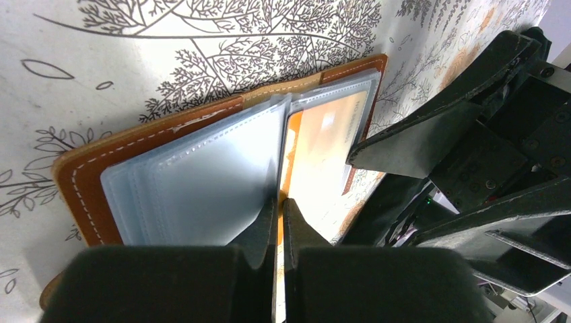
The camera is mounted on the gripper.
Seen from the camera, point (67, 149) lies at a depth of 7.3 cm.
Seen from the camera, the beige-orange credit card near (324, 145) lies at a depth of 14.9 cm.
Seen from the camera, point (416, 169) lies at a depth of 19.7 cm.
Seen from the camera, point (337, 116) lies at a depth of 14.3 cm.
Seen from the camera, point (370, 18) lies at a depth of 13.7 cm.
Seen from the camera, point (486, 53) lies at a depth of 17.2 cm.
